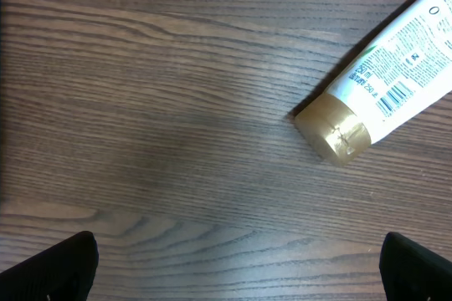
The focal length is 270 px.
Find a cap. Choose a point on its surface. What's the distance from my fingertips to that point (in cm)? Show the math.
Where the fingertips would meet: at (231, 247), depth ~ 9.5 cm
Cap: at (331, 126), depth ~ 16.8 cm
Forward = object depth - fingertip depth = 16.8 - 9.5 = 7.3 cm
Right of the fingertips ~ 6.1 cm
Down from the fingertips ~ -4.9 cm
Distance = sqrt(forward**2 + right**2 + down**2) = sqrt(7.3**2 + 6.1**2 + (-4.9)**2) = 10.7 cm
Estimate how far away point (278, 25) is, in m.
0.204
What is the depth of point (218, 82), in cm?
21.2
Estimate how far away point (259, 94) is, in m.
0.213
